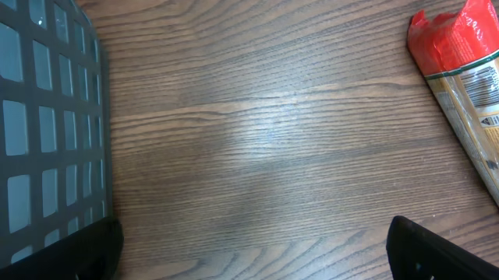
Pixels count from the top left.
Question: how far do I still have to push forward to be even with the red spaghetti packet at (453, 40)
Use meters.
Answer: 0.179 m

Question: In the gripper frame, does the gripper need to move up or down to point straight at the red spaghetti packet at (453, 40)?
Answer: up

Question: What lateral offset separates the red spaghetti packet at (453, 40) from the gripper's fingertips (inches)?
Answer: right: 7.4 in

